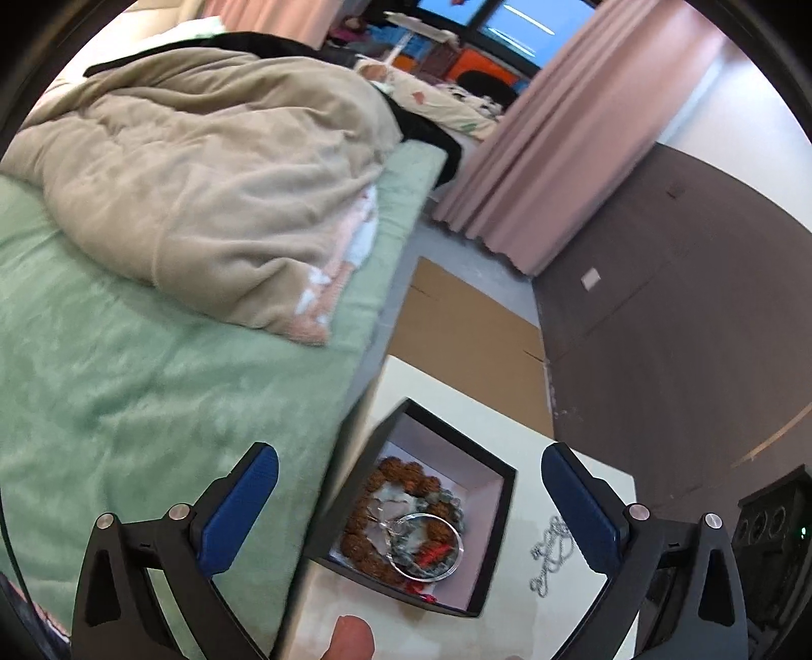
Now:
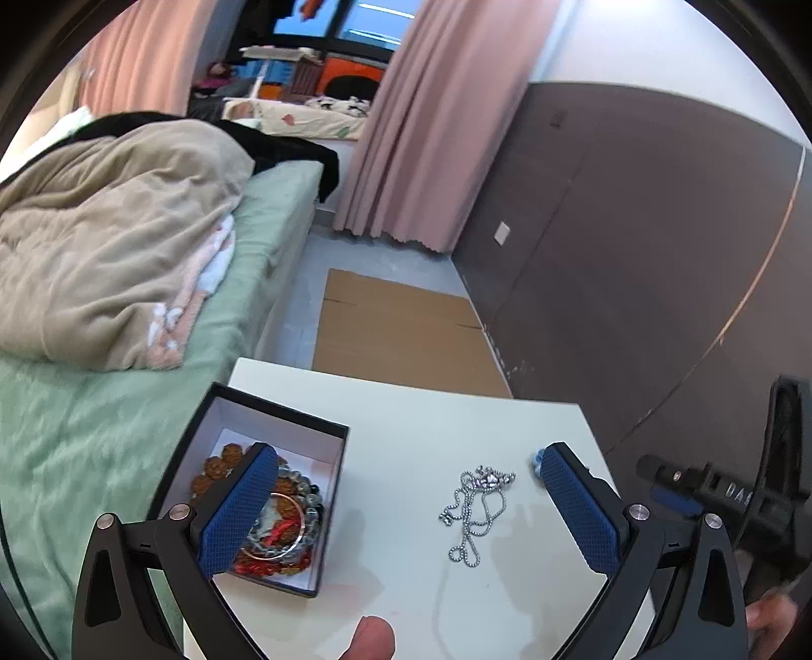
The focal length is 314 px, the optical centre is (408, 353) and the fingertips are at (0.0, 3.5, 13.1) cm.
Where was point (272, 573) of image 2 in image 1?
[419, 592]
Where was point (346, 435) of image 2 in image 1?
[514, 477]
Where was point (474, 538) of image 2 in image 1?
[548, 573]
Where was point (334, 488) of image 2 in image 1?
[498, 524]
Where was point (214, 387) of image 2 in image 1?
[408, 404]
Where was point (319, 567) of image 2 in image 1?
[485, 594]
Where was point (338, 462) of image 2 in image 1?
[506, 501]
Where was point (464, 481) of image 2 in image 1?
[552, 524]
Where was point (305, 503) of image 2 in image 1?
[458, 528]
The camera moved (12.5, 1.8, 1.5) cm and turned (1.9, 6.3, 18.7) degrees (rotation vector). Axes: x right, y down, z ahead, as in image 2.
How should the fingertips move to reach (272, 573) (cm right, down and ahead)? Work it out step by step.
In image 1: (419, 592)
Lens distortion: too large to triangulate
Estimated depth ~ 15.2 cm
Right of the camera ~ -8.8 cm
Down from the camera ~ 14.3 cm
From the fingertips = (right, down, depth) - fingertips = (-8.8, 14.3, 15.2) - (0.0, 3.5, 13.1) = (-8.8, 10.8, 2.1) cm
Between the fingers? no
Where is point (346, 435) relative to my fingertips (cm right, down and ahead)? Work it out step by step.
In image 1: (514, 477)
Lens distortion: too large to triangulate
Estimated depth ~ 20.2 cm
Right of the camera ~ -4.1 cm
Down from the camera ~ 5.5 cm
From the fingertips = (right, down, depth) - fingertips = (-4.1, 5.5, 20.2) - (0.0, 3.5, 13.1) = (-4.1, 2.0, 7.1) cm
Between the fingers? no
